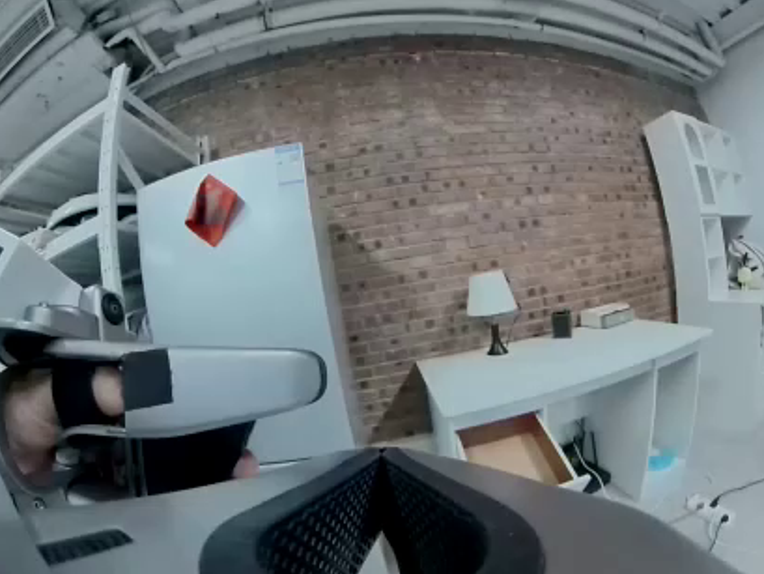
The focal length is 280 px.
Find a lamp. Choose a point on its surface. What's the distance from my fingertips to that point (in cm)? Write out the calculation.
Where the fingertips would meet: at (373, 441), depth: about 10.7 cm
Lamp: at (492, 298), depth: about 111.1 cm
Forward = object depth - fingertip depth = 111.1 - 10.7 = 100.4 cm
Right of the fingertips: about 42.0 cm
Down from the fingertips: about -9.5 cm
Distance = sqrt(forward^2 + right^2 + down^2) = sqrt(100.4^2 + 42.0^2 + (-9.5)^2) = 109.2 cm
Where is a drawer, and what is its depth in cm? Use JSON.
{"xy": [516, 444], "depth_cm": 86.2}
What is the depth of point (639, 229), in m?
1.390
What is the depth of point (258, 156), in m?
0.646
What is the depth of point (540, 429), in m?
0.819
